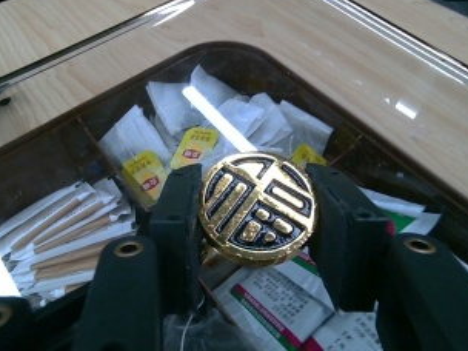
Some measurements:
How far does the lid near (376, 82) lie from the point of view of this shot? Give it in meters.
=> 0.301 meters or so.
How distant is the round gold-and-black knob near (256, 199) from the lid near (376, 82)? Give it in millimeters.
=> It's about 264 millimeters.
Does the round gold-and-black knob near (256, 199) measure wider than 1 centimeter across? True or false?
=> True
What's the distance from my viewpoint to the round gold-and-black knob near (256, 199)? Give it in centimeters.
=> It's 8.7 centimeters away.
